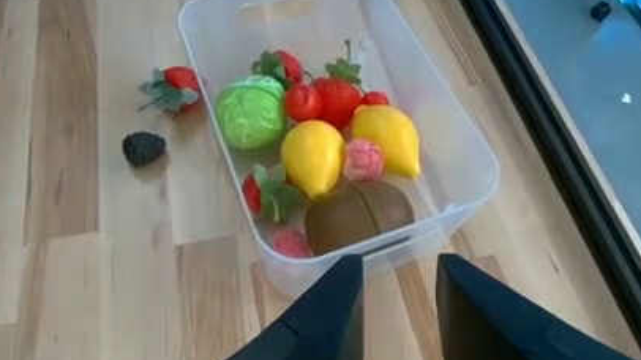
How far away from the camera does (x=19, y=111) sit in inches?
14.73

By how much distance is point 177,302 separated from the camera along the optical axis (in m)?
0.309

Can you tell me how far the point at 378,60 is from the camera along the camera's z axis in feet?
1.346

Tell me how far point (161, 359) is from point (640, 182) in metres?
1.513

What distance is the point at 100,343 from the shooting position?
0.294 meters

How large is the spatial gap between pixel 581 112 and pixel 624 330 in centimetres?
140.2

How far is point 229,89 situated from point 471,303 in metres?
0.299

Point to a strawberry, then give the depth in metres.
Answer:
(172, 89), 0.363 metres

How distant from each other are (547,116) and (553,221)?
0.287 feet

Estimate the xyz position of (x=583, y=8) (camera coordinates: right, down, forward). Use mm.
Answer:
(955, -622, 1800)

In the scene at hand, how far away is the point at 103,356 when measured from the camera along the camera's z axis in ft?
0.954

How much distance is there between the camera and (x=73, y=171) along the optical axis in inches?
13.85

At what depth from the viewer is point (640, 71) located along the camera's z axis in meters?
1.649

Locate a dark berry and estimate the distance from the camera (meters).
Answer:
[144,147], 0.346 meters

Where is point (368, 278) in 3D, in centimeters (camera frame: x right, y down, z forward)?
(3.1, 6.3, 32.3)

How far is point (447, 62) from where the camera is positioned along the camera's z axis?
0.427 m

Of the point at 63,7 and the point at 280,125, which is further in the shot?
the point at 63,7

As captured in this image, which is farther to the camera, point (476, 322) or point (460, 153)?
point (460, 153)

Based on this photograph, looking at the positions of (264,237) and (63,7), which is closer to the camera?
(264,237)
